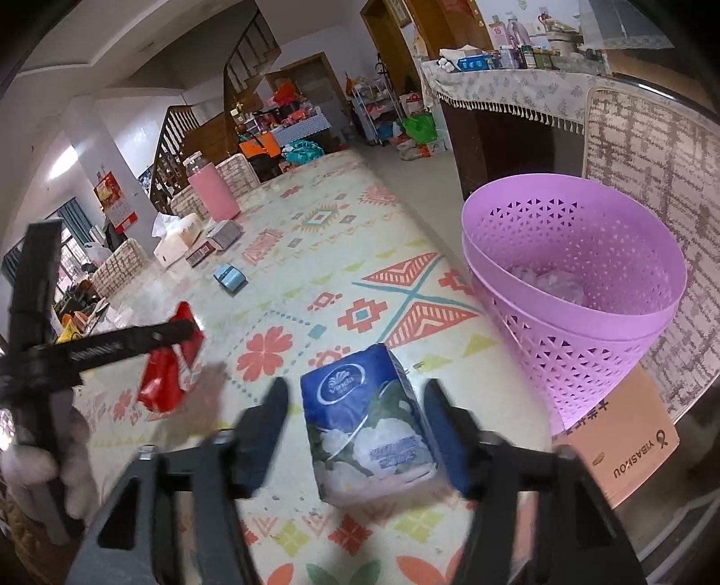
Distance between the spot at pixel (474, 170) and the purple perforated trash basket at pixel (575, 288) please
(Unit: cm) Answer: 140.1 centimetres
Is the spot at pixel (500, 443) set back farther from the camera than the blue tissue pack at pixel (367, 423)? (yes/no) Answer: no
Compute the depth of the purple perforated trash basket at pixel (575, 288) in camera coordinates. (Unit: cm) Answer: 25.4 centimetres
